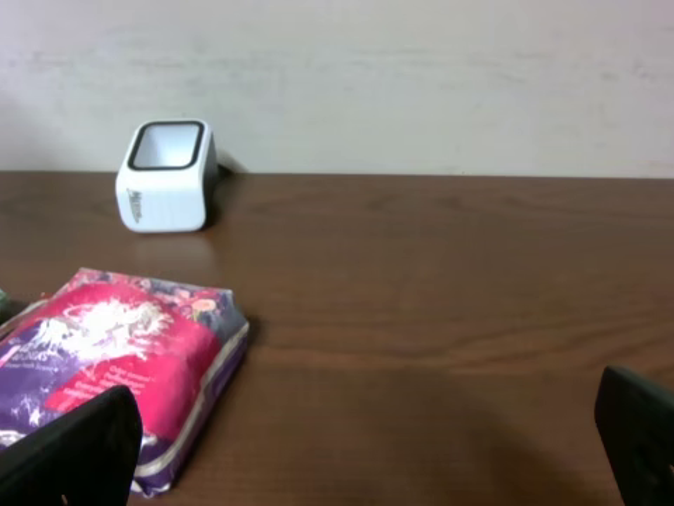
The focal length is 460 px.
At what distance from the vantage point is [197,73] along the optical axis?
21.67 inches

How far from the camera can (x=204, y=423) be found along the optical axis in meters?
0.282

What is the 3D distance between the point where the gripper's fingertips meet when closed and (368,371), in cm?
22.9

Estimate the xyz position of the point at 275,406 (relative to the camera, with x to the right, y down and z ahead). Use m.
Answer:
(-0.039, 0.099, 0.295)

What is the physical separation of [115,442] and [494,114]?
0.555 metres

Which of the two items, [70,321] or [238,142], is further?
[238,142]

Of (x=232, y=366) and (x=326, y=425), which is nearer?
(x=326, y=425)

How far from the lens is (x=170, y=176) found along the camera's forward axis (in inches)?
17.92

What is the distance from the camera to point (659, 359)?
31.8cm

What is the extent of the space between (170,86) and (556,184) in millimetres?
496

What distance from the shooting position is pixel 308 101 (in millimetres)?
558

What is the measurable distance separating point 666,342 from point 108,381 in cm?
37.8

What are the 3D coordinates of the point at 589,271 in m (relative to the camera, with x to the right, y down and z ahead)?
(0.233, 0.018, 0.410)

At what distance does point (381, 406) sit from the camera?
292 mm

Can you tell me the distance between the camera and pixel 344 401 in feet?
0.973

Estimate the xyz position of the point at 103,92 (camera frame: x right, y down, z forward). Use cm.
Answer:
(-28.9, -19.9, 57.2)

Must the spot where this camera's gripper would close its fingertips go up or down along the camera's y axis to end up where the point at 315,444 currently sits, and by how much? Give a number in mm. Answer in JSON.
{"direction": "down", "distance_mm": 79}

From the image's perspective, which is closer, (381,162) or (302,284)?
(302,284)

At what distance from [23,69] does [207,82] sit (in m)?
0.227

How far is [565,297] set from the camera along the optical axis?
37.9 cm

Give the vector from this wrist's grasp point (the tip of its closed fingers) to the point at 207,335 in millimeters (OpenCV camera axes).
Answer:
(-83, 16, 187)

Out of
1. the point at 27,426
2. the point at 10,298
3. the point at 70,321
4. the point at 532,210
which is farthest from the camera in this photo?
the point at 532,210

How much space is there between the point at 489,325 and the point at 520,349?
31mm

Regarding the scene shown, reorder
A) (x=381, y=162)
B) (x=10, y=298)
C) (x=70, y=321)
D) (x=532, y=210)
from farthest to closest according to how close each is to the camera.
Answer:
(x=381, y=162)
(x=532, y=210)
(x=10, y=298)
(x=70, y=321)

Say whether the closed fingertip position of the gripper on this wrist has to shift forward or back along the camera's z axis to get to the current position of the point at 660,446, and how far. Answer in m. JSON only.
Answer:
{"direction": "back", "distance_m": 0.021}

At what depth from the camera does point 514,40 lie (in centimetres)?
50.1

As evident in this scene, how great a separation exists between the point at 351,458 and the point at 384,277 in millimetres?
179
